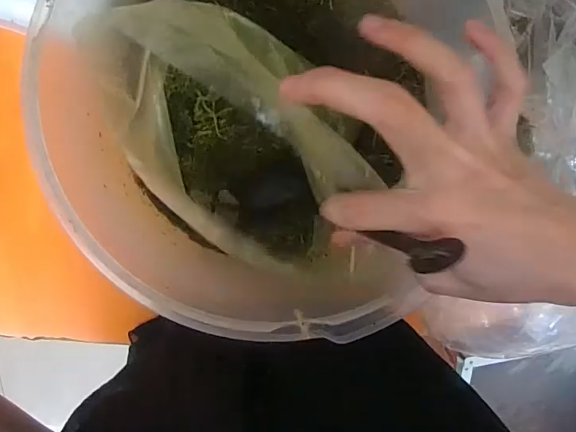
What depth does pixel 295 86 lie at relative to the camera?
0.584ft

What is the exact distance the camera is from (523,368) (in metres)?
0.50

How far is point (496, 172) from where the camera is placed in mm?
179

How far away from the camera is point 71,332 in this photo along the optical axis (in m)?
0.45

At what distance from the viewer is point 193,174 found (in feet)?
1.00
